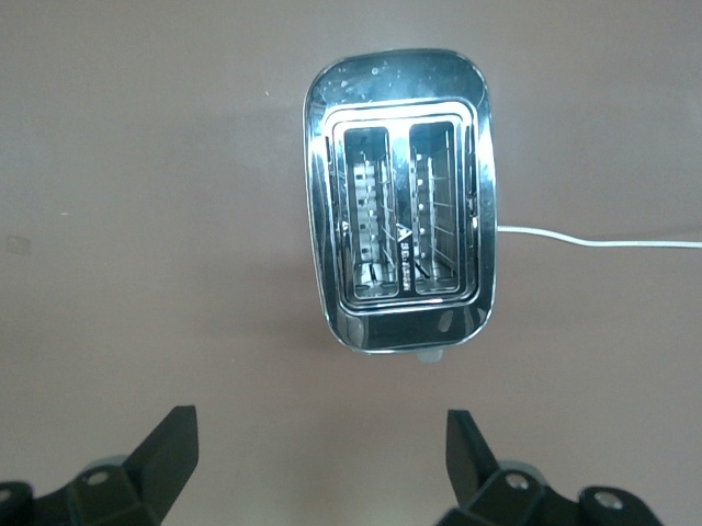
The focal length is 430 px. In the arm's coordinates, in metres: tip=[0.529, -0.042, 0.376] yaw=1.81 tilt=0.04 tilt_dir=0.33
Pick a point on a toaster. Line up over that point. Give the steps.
Toaster: at (400, 197)
Spot straight below the gripper: (337, 298)
Error right in the picture ≈ 0.053 m
Error up in the picture ≈ 0.085 m
Picture right, in the arm's axes = (cos(yaw), sin(yaw)) = (cos(1.81), sin(1.81)) = (-0.237, 0.972)
Picture up, in the arm's axes = (-sin(yaw), cos(yaw)) = (-0.972, -0.237)
Move = error right × picture right + error up × picture up = 0.053 × (-0.237, 0.972) + 0.085 × (-0.972, -0.237) = (-0.095, 0.031) m
New position = tip + move = (0.529, -0.042) + (-0.095, 0.031) = (0.434, -0.011) m
Distance to move = √((-0.095)² + 0.031²) = 0.100 m
Lined up already (within 0.02 m)? 0.100 ≥ 0.02, so no
